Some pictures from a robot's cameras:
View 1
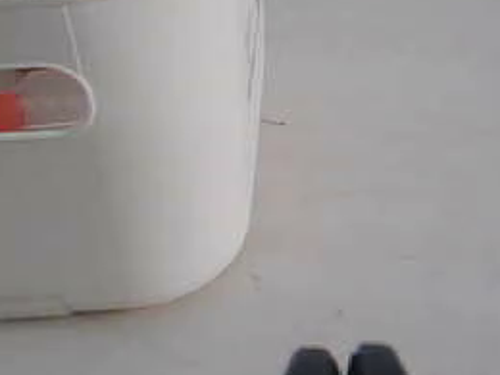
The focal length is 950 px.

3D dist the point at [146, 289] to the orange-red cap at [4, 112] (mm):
167
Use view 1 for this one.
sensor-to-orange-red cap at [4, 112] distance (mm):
488
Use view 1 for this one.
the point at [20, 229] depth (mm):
336
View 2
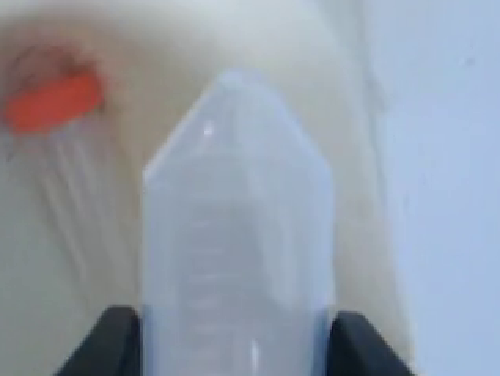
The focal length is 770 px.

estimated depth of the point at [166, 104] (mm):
285
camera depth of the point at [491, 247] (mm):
389
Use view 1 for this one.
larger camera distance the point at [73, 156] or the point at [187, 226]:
point at [187, 226]
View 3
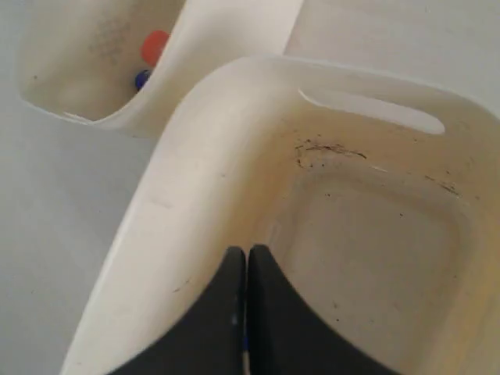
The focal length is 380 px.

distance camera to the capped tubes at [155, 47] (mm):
412
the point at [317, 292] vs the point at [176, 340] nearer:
point at [176, 340]
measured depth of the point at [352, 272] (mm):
282
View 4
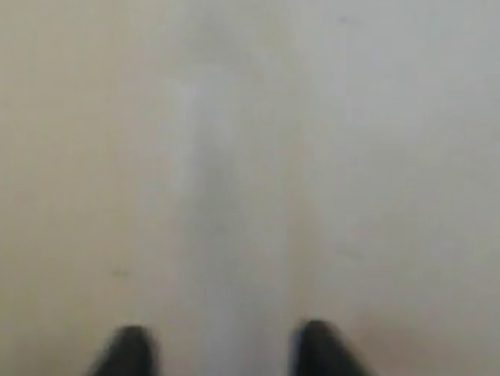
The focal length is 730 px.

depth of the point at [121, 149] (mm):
126
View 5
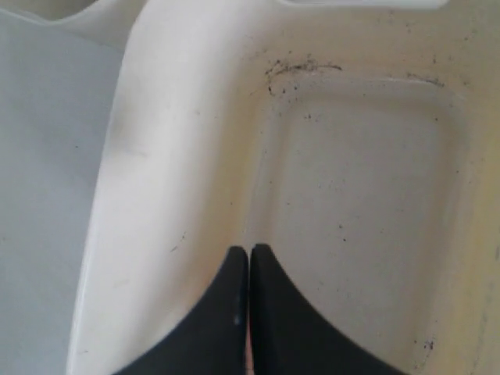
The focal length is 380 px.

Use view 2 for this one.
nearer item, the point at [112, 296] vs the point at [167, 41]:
point at [167, 41]
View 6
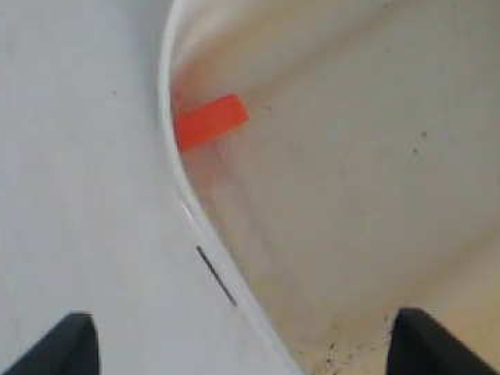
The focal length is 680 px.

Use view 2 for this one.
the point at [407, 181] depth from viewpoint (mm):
419
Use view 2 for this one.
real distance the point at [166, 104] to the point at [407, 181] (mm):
180
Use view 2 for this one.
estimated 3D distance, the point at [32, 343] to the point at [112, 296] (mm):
38
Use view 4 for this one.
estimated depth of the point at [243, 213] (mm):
120
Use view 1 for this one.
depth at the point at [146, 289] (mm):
364
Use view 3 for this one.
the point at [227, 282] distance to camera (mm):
92
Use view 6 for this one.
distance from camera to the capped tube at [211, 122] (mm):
283
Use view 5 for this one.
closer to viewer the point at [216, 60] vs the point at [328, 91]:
point at [216, 60]
